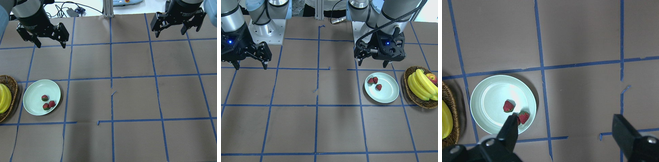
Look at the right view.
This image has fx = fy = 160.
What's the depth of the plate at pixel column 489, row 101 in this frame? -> 19 inches.
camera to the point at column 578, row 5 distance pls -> 17 inches.
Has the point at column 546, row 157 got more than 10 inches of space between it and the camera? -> Yep.
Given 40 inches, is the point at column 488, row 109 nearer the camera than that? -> Yep.
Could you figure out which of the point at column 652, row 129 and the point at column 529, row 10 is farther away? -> The point at column 652, row 129.
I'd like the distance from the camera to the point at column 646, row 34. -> 18 inches.
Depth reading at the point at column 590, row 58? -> 19 inches.
